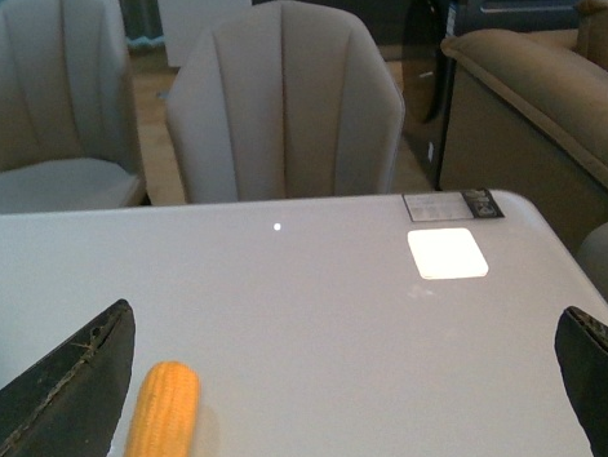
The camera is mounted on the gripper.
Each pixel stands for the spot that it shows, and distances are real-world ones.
Prompt: Tell me the distance between the spot at pixel <291, 421> and the spot at pixel <266, 411>.
Response: 2.5 centimeters

Prompt: how far away is the spot at pixel <341, 145> from the camera in this shot
Response: 107.2 centimeters

Prompt: Does the spot at pixel <270, 41> fall at a range of less than 200 centimeters from the camera?
Response: yes

Prompt: I need to know which is nearer the camera, the spot at pixel <360, 105> or the spot at pixel <291, 421>.
Response: the spot at pixel <291, 421>

Prompt: Relative to the spot at pixel <248, 266>, how far back does the spot at pixel <314, 72> sit?
Response: 35.6 centimeters

Prompt: If you measured straight from the spot at pixel <341, 145> to the spot at pixel <314, 72> with a ruler, what would you get?
Response: 15.8 centimeters

Prompt: What distance is the spot at pixel <266, 411> from the camera at?
Response: 47.9 centimeters

Prompt: Determine the distance from the spot at pixel <270, 41> to the spot at pixel <360, 105>.
Response: 22.0 centimeters

